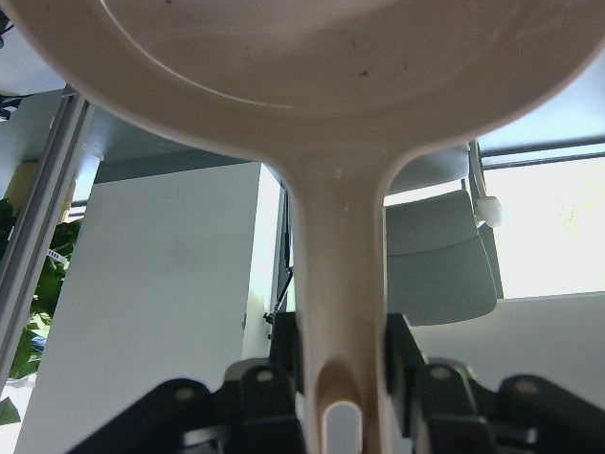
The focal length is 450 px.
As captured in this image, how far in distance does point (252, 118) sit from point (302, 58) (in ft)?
0.11

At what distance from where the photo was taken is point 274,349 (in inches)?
5.00

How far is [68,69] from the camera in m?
0.14

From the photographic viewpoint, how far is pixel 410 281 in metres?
1.39

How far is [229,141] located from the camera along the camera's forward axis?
152 millimetres

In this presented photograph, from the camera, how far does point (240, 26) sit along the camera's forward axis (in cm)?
18.6

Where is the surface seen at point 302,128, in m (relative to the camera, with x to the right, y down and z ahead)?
(0.000, -0.039, 0.177)

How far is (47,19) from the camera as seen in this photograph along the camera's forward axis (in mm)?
149

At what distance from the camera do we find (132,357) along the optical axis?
1757 millimetres

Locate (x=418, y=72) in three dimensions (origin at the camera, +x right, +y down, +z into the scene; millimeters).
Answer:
(50, -67, 191)

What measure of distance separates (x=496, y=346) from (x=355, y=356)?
172.2cm

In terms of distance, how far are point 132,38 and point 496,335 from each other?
5.786 feet

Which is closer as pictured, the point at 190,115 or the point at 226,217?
the point at 190,115

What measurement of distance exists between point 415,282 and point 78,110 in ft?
3.51

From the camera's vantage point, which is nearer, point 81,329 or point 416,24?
point 416,24

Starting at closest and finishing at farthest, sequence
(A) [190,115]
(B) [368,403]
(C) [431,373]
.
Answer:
(C) [431,373]
(B) [368,403]
(A) [190,115]

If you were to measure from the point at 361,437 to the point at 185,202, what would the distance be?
1970 millimetres

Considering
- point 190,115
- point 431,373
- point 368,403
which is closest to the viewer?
point 431,373

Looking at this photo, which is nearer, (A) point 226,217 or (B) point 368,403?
(B) point 368,403

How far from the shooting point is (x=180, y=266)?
1.88 m

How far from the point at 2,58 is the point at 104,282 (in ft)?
4.71

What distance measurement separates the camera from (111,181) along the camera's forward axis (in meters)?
2.22

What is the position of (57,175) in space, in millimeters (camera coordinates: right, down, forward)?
(-302, -63, 556)
